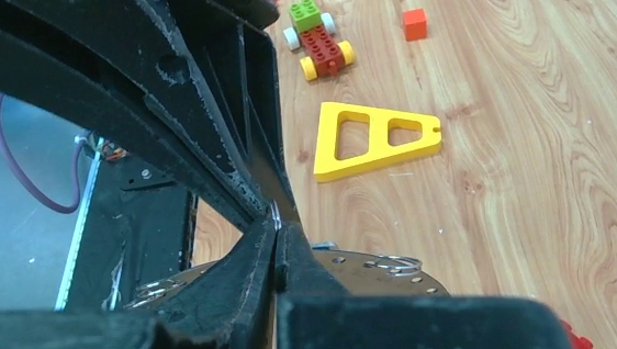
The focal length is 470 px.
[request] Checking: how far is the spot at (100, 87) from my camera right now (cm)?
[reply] 12.4 centimetres.
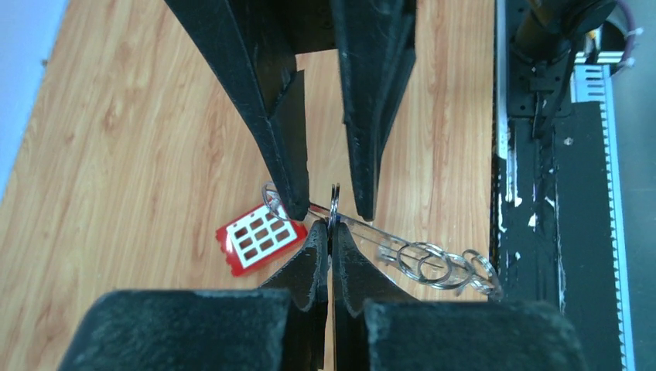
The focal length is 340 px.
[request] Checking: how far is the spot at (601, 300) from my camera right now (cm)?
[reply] 35.2 centimetres.
